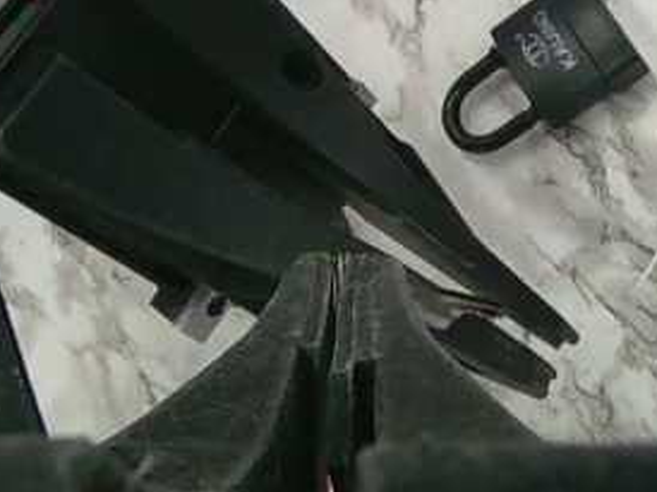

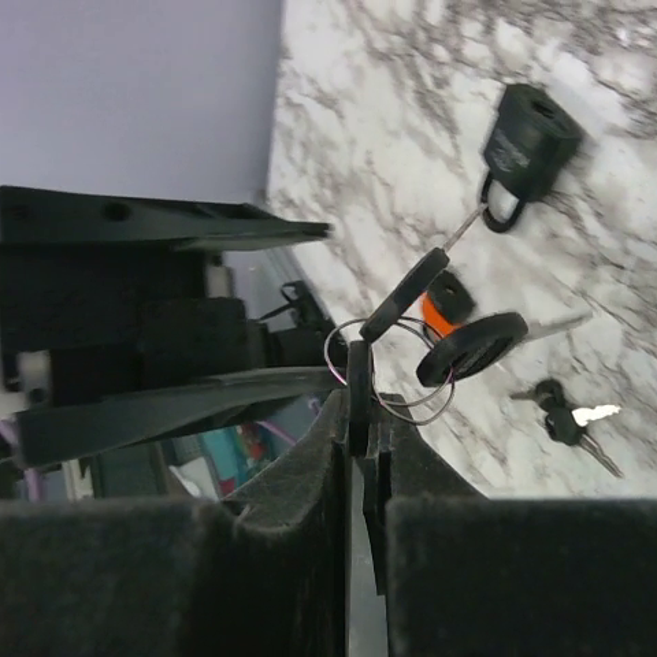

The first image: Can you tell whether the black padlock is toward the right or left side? right
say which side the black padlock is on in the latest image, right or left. right
